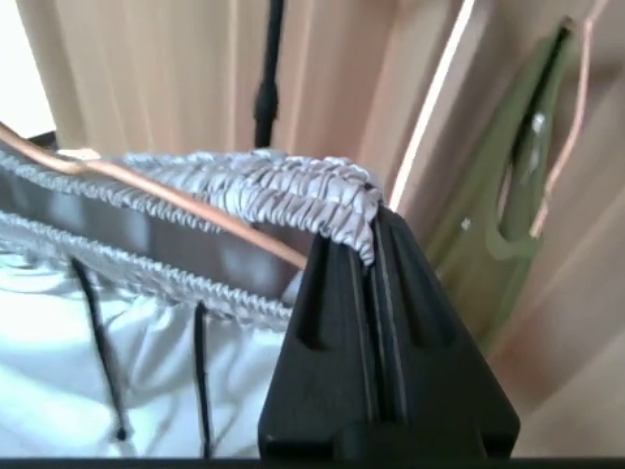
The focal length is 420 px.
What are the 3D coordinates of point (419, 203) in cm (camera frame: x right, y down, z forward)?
(17.3, -4.9, 67.7)

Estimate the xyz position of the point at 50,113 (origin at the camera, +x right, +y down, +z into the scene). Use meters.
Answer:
(-0.770, -0.354, 1.264)

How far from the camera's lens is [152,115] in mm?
1006

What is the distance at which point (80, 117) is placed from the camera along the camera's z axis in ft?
3.91

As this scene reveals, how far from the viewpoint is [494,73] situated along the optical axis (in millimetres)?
482

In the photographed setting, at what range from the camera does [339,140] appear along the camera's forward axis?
70.8 cm

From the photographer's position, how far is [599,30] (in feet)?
1.26

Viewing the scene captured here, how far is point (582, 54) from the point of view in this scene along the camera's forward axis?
1.282 feet

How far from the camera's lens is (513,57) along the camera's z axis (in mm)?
459

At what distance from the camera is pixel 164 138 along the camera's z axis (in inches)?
41.08

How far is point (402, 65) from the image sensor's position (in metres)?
0.56

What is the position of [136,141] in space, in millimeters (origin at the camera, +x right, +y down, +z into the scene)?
(-461, -244, 1123)
